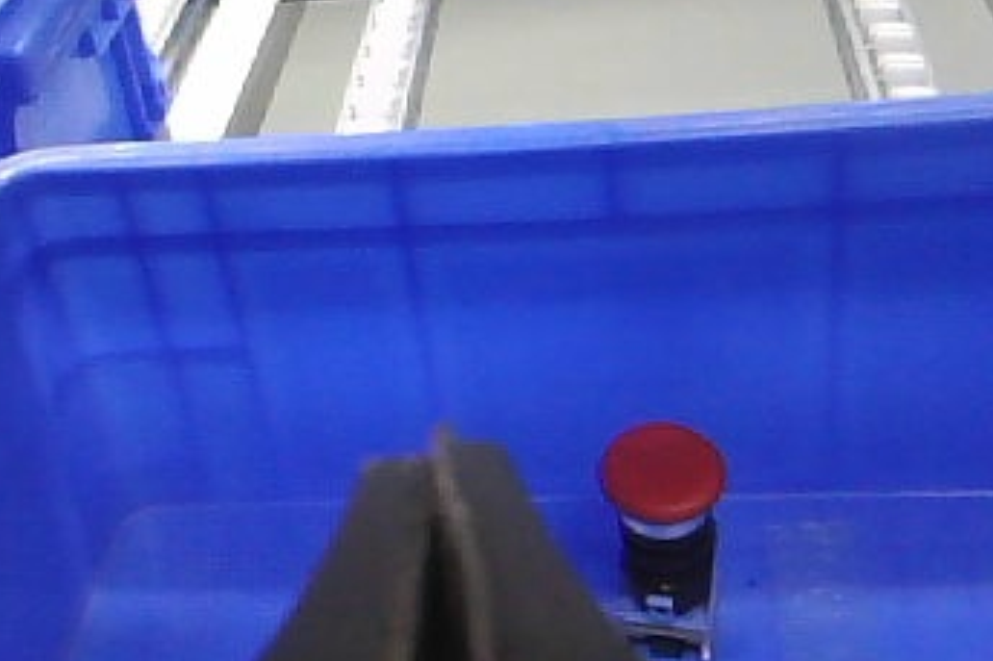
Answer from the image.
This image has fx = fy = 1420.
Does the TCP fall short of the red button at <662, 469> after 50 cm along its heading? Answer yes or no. no
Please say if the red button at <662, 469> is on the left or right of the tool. right
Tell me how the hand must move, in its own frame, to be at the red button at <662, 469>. 7.4 cm to the right / 17.0 cm down / 28.2 cm forward
